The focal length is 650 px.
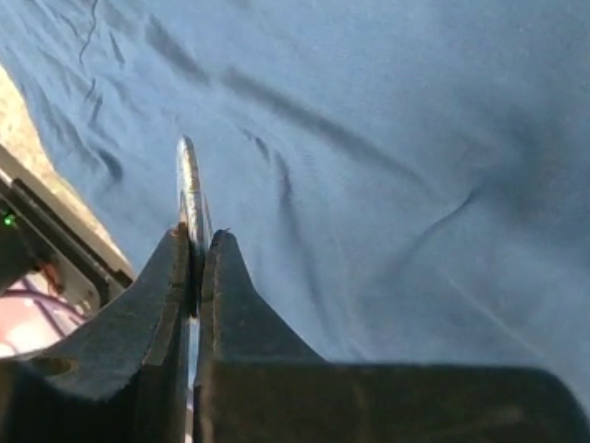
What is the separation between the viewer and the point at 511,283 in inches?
9.07

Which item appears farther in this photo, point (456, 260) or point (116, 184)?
point (116, 184)

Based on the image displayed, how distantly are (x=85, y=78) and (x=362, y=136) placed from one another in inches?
6.75

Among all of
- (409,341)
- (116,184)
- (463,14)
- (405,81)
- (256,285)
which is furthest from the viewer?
(116,184)

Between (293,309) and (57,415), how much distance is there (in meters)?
0.28

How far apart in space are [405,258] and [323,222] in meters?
0.04

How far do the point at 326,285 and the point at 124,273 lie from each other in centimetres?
21.9

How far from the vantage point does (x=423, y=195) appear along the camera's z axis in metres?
0.23

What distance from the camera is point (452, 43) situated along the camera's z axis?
7.52 inches

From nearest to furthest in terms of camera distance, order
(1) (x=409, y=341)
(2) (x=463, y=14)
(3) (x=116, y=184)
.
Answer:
1. (2) (x=463, y=14)
2. (1) (x=409, y=341)
3. (3) (x=116, y=184)

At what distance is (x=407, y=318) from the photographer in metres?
0.28

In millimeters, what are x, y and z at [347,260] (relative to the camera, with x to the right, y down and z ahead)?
(21, 16, 277)

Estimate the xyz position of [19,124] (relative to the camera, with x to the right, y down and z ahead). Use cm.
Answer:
(-19.2, -6.7, 43.2)

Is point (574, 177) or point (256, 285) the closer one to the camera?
point (574, 177)

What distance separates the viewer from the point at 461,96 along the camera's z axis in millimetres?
199

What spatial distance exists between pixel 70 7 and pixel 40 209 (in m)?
0.23

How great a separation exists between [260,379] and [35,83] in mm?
384

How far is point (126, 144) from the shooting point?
0.34m

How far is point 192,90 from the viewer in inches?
10.82

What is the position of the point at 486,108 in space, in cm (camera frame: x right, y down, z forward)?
(5.6, -3.4, 19.6)

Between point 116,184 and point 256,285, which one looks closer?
point 256,285

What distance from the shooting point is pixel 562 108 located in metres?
0.18

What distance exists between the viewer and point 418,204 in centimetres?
23.4
